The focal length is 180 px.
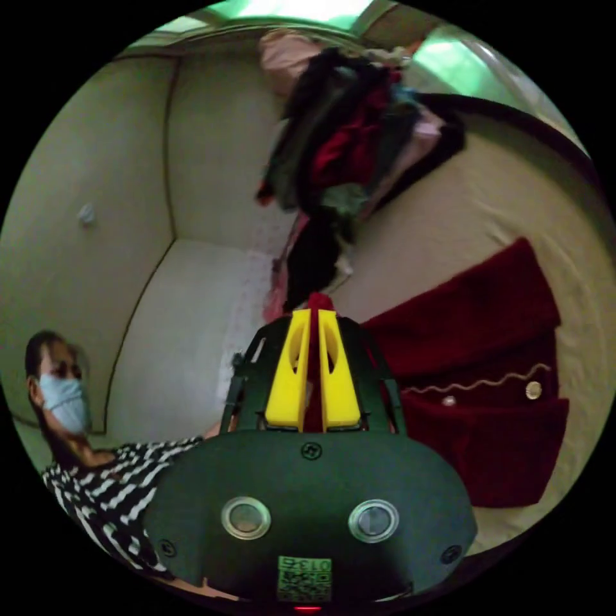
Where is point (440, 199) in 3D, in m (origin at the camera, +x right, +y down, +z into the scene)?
(0.223, -0.197, 0.226)

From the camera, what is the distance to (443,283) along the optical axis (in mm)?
212

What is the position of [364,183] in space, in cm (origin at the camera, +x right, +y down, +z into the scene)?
(9.9, -24.2, 27.6)

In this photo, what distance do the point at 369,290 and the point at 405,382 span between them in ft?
0.737

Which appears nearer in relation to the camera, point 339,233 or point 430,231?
point 430,231

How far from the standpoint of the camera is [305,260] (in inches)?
25.22

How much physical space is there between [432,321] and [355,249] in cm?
33.7

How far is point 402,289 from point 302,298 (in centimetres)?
43.6

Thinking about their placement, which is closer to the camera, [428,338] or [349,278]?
[428,338]

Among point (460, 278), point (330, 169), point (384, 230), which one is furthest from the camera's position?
point (384, 230)

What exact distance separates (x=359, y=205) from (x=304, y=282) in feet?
1.186

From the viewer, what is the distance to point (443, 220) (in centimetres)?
22.5

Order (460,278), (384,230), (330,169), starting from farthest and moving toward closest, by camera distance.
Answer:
(384,230), (330,169), (460,278)

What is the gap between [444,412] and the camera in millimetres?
169

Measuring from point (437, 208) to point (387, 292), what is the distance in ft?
0.617

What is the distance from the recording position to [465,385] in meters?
0.157

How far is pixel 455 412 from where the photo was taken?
0.156 meters

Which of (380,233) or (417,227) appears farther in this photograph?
(380,233)

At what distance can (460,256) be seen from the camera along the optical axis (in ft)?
0.646

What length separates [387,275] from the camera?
1.151 feet

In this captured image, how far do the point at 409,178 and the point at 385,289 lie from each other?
24.6cm

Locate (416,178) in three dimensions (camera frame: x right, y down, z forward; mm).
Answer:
(213, -273, 267)

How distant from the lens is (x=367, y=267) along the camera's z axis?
428 mm
